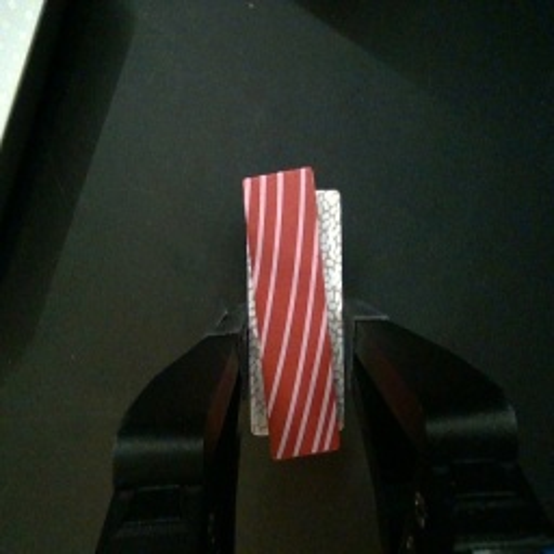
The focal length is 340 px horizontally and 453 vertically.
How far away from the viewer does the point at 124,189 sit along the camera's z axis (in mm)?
172

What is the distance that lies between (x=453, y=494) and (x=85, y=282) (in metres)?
0.17

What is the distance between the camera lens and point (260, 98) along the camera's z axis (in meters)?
0.17

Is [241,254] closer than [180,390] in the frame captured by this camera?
No

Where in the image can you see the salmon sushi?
(295, 304)

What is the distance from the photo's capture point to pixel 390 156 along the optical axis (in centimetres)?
17.5

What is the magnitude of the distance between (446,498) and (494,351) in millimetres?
137

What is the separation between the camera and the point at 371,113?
174 mm

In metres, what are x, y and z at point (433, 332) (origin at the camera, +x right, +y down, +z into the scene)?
(0.083, 0.021, 0.178)

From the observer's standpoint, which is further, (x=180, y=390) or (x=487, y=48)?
(x=487, y=48)

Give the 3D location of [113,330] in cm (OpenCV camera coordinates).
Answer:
(-8.4, 2.0, 17.5)

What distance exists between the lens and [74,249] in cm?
17.2

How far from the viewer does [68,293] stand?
173 millimetres

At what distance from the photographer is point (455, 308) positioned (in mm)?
178

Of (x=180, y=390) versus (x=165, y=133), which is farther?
(x=165, y=133)

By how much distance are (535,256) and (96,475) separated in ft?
0.81

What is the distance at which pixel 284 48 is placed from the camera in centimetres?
17.2

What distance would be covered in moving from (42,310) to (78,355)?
0.03 meters
